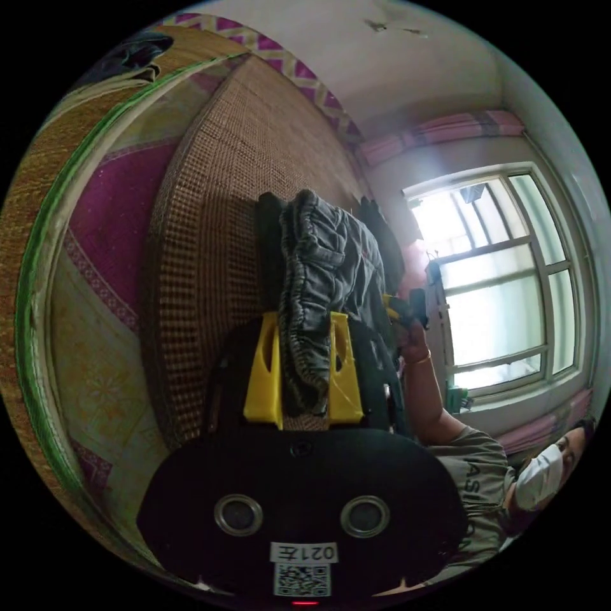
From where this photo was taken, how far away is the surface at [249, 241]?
17.9 cm.
